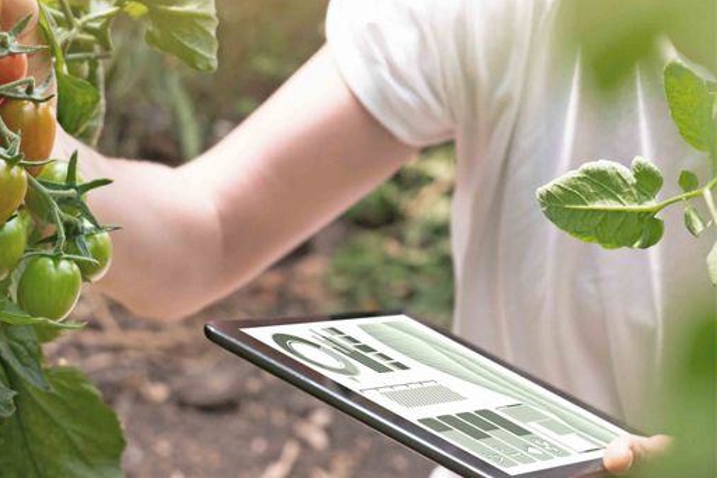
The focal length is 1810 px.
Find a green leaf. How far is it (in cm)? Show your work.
Location: (605, 203)
Edge pixels: (538, 201), (656, 203)
Span in pixels = √((656 - 538)² + (203 - 201)²) = 118 px
Actual span ≈ 6.4 cm
Depth = focal length × actual span / span in pixels = 1810 × 6.4 / 118 = 98.2 cm
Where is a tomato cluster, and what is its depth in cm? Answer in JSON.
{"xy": [17, 138], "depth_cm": 109.1}
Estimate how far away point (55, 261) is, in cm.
112.9
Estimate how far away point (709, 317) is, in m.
0.584
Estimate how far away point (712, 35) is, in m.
0.537
